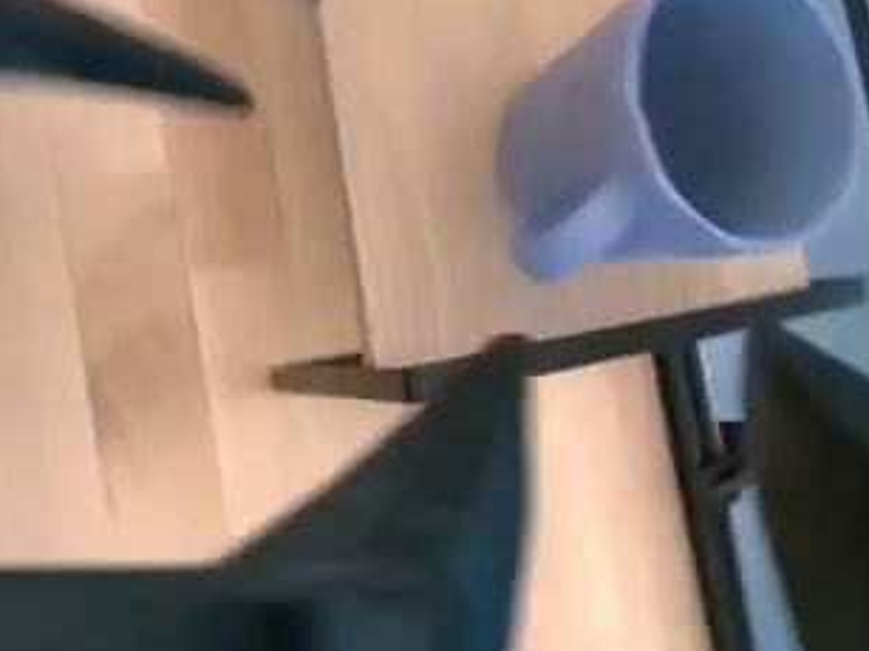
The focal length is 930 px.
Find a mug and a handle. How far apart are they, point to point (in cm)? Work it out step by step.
Mug: at (680, 131), depth ≈ 33.2 cm
Handle: at (567, 244), depth ≈ 27.8 cm
Offset across the image ≈ 5.8 cm
Depth offset = 33.2 - 27.8 = 5.4 cm
Distance = √(offset across the image² + depth offset²) = √(5.8² + 5.4²) = 7.9 cm
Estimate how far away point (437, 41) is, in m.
0.33
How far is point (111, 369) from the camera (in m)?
0.40
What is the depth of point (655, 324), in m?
0.32
